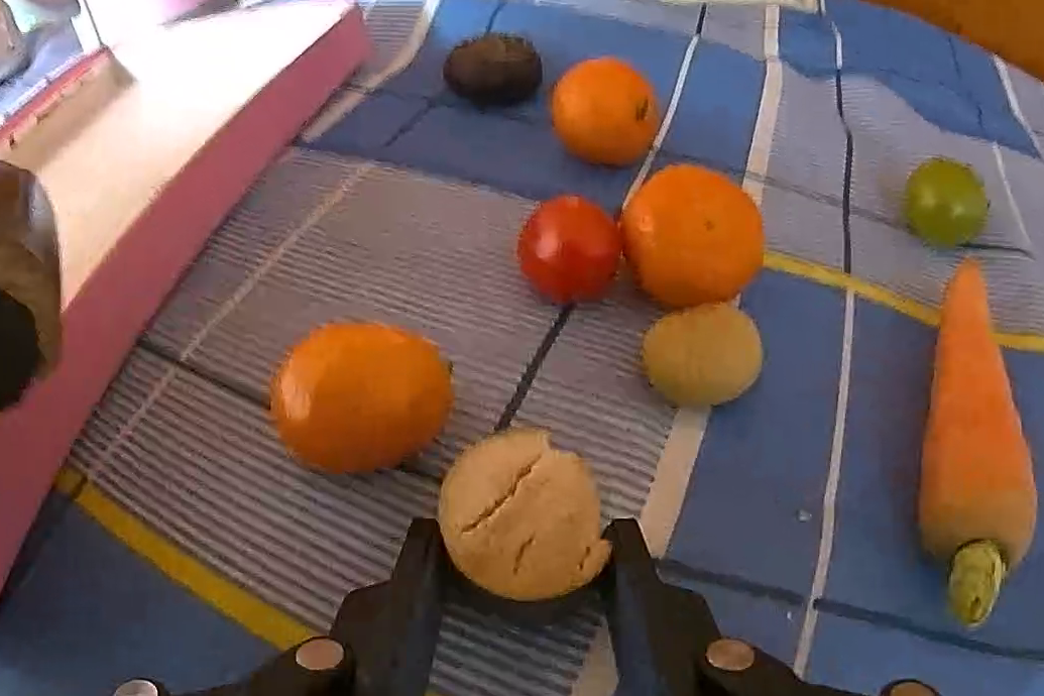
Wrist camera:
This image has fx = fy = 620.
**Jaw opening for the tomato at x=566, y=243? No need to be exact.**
approximately 3 cm

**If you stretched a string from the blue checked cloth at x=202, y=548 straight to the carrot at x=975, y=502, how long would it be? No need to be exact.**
approximately 17 cm

